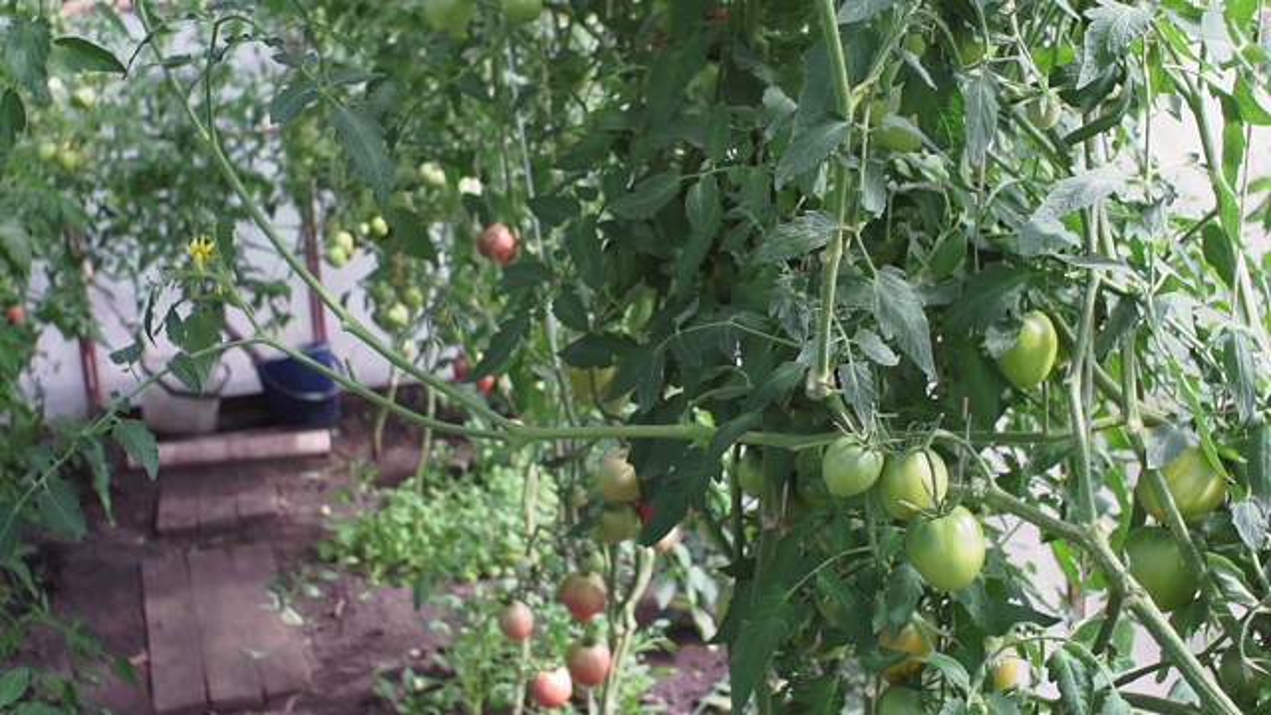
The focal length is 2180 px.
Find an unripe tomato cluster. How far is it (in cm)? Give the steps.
Pixel: (916, 503)
Opposite edges: (841, 437), (980, 571)
Size in pixels = √((980 - 841)² + (571 - 437)²) = 193 px
True size ≈ 14.4 cm
Depth = focal length × true size / size in pixels = 2180 × 14.4 / 193 = 162.7 cm
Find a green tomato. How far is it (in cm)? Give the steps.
Pixel: (948, 549)
Opposite edges: (942, 588), (954, 507)
Size in pixels = √((954 - 942)² + (588 - 507)²) = 82 px
True size ≈ 6.1 cm
Depth = focal length × true size / size in pixels = 2180 × 6.1 / 82 = 162.2 cm
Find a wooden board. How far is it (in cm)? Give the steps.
Pixel: (271, 628)
Opposite edges: (249, 545), (288, 694)
Size in pixels = √((288 - 249)² + (694 - 545)²) = 154 px
True size ≈ 24.2 cm
Depth = focal length × true size / size in pixels = 2180 × 24.2 / 154 = 342.6 cm
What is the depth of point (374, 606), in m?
3.582
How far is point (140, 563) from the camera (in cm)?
380.5
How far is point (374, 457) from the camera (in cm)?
434.8
